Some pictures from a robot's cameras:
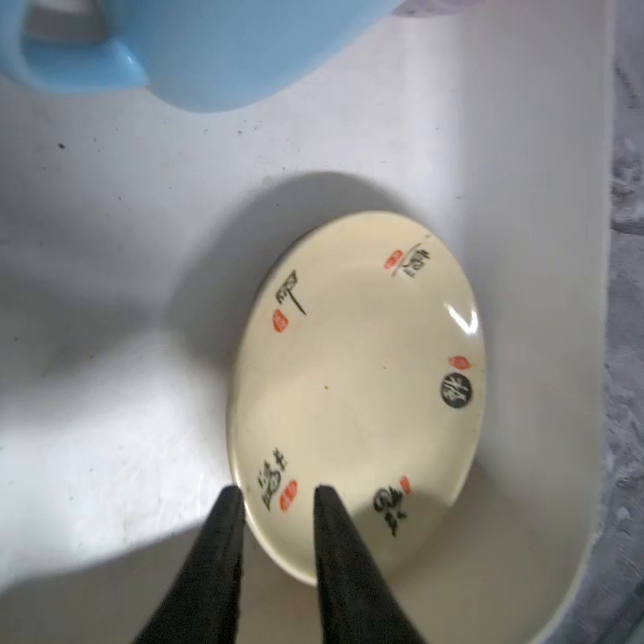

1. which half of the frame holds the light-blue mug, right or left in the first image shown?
left
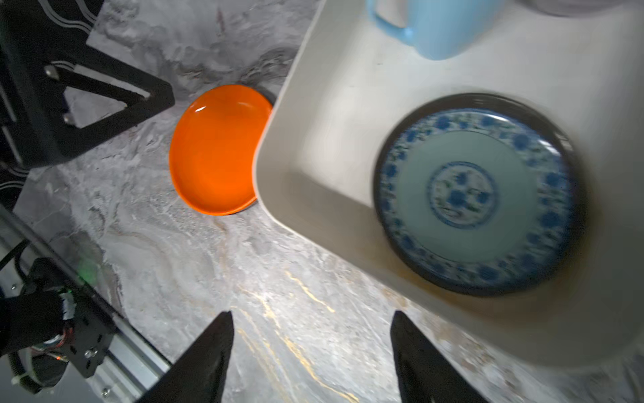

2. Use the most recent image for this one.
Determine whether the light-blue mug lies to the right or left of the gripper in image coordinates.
right
